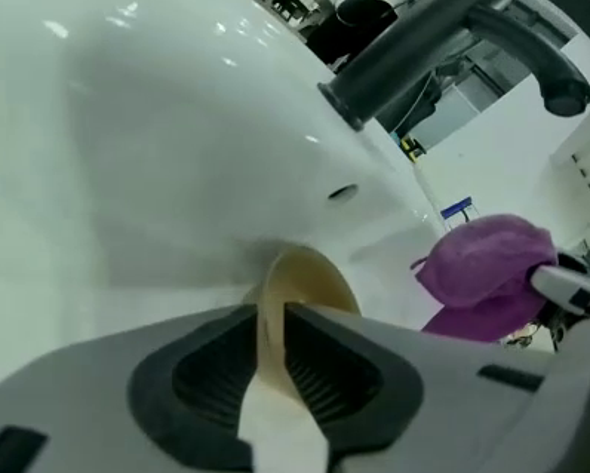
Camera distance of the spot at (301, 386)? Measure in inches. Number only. 3.8
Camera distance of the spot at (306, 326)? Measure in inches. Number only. 3.6
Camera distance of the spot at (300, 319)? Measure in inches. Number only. 3.8
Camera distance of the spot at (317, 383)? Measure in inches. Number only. 3.4
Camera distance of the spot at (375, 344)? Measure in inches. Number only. 2.9
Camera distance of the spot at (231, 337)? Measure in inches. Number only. 3.3
